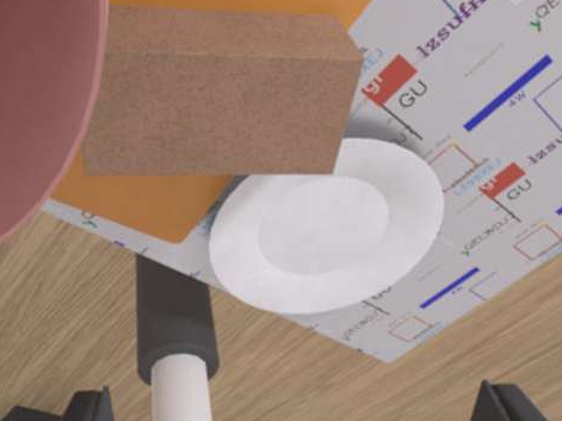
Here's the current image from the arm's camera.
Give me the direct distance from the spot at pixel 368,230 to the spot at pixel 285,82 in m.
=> 0.22
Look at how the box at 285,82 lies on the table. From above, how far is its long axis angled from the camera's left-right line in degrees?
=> 9
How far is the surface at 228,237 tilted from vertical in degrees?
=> 77
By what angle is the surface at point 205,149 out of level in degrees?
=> 0
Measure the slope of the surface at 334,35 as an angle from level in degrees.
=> 90
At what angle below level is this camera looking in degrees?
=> 47
